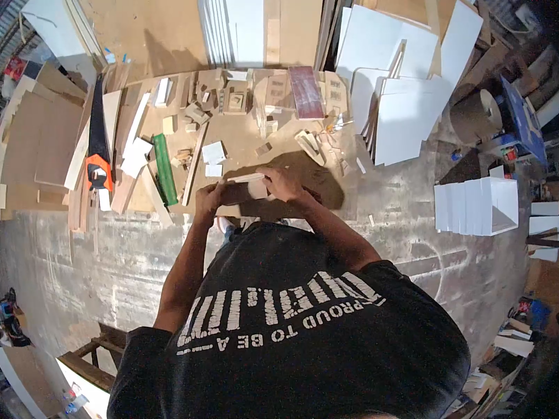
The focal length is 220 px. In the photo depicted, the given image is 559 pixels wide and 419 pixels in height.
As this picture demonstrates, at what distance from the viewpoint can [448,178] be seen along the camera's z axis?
1.53m

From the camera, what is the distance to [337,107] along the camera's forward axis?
2.152ft

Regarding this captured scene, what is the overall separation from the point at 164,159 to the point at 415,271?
6.503ft

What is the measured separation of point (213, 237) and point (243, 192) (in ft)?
3.23

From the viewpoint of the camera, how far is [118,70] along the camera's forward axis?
0.59m

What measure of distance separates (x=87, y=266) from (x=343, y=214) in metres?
2.23

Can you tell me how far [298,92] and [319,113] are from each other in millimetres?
101

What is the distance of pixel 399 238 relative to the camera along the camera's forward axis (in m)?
1.51

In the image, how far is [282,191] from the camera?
0.54m

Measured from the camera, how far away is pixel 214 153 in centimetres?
63.3

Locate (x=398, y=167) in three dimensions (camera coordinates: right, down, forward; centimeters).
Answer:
(97.3, -33.6, 153.8)

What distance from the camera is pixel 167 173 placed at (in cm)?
62.8

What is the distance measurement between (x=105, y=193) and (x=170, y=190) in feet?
0.89

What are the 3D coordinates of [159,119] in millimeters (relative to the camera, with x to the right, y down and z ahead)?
(-421, -320, 624)

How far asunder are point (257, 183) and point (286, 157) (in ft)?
0.43

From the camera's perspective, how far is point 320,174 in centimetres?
69.4

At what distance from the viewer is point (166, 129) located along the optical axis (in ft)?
2.06

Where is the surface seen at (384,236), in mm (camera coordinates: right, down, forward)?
(807, 209, 1499)
